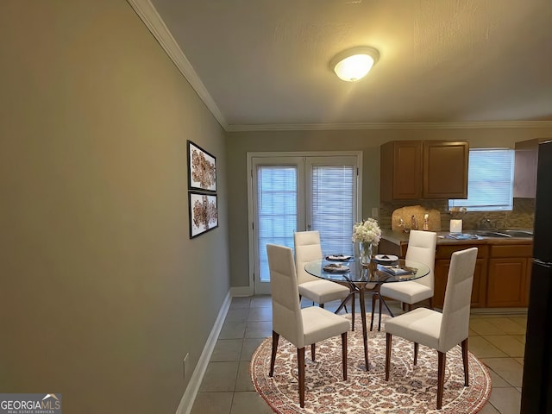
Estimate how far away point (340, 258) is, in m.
2.828
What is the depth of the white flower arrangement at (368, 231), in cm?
250.0
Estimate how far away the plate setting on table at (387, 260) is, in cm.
269.9
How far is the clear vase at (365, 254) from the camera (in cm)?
258.8
